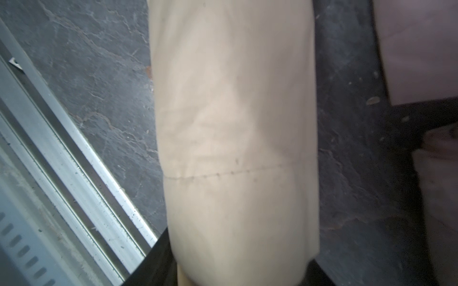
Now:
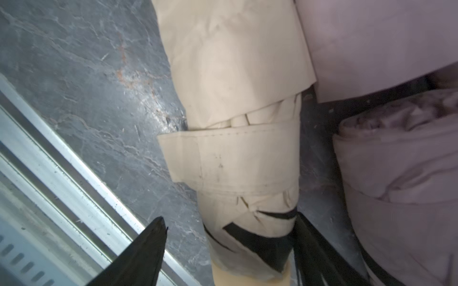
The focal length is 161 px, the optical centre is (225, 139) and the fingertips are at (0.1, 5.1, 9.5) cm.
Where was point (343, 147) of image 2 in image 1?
[438, 168]
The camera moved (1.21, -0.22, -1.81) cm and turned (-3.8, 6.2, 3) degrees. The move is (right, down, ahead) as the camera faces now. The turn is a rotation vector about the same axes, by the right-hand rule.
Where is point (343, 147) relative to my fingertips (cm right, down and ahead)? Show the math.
Same point in image 1: (438, 168)
Lens distortion: small
Corrected for the turn = (438, 168) rotated by (3.8, -6.2, -3) degrees = (396, 145)
Parallax in x = 396 - 343 = 53 px
Pixels from centre = 396 - 225 = 171 px
Depth = (focal length * move right - pixels from centre * move ahead) / parallax = (161 * 1.21 - 171 * (-1.81)) / 53 = (194.81 - (-309.51)) / 53 = 504.32 / 53 = 9.5 cm
Right of the camera = (x - centre x) * depth / focal length = (343 - 225) * 9.5 / 161 = 7.0 cm
Down from the camera = (y - centre y) * depth / focal length = (147 - 139) * 9.5 / 161 = 0.5 cm
From the fingertips = (right, down, depth) - fingertips = (7.0, 0.5, 9.5) - (0.1, 5.1, 9.5) = (6.9, -4.6, 0.0) cm
If I closed now, would that point be between the fingertips? no
